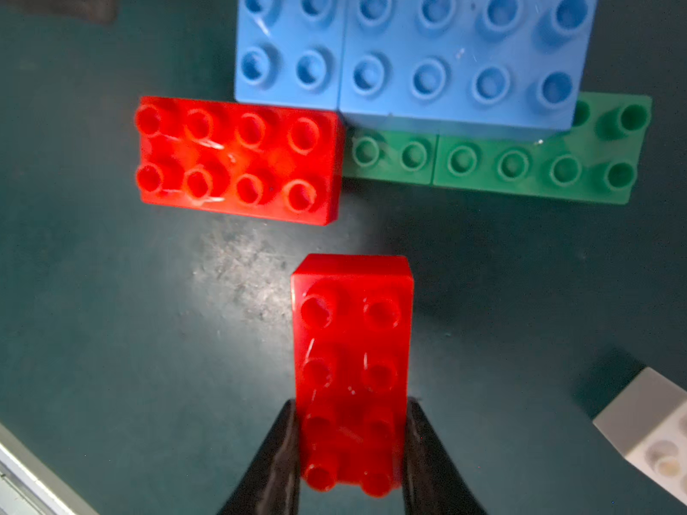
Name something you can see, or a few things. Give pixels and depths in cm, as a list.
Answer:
- unfinished pinwheel (460, 66): 8.1 cm
- red brick (351, 340): 8.1 cm

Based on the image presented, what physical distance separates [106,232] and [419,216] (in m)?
0.158

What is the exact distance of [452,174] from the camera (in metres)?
0.104

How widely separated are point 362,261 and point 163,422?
153 mm

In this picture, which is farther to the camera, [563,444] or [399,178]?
[563,444]

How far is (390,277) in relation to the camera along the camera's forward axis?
0.259 feet

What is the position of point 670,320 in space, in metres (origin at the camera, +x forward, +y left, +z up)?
(0.124, -0.137, -0.025)

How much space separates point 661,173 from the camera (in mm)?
116

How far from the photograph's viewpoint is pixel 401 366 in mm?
82

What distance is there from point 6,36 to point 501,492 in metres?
0.320

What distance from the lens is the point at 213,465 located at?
16.1 cm

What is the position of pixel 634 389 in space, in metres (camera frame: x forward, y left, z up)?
(0.127, -0.125, -0.053)

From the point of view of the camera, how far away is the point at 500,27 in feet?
0.251

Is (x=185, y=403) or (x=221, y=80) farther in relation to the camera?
(x=185, y=403)

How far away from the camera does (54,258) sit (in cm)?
15.2

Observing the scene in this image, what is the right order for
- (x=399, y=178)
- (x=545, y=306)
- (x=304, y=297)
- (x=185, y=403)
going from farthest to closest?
1. (x=185, y=403)
2. (x=545, y=306)
3. (x=399, y=178)
4. (x=304, y=297)

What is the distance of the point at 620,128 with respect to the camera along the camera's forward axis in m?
0.093

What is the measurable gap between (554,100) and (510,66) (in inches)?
0.60
